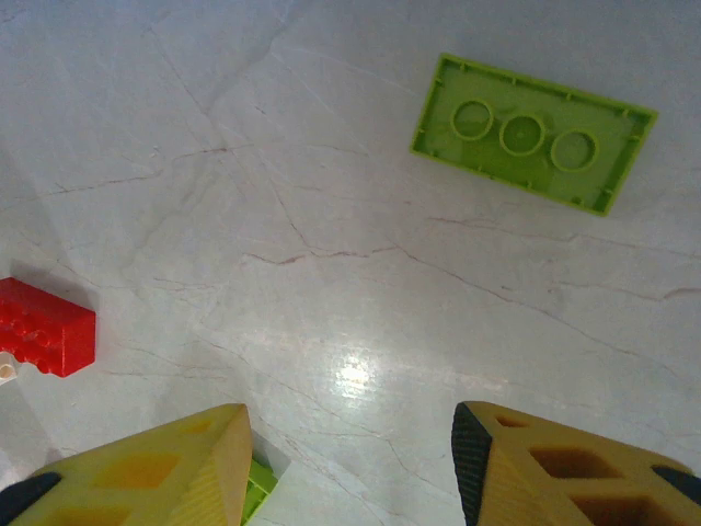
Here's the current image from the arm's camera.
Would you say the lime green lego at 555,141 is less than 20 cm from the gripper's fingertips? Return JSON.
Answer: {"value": true}
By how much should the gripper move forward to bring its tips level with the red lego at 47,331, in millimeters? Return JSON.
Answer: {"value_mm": 107}
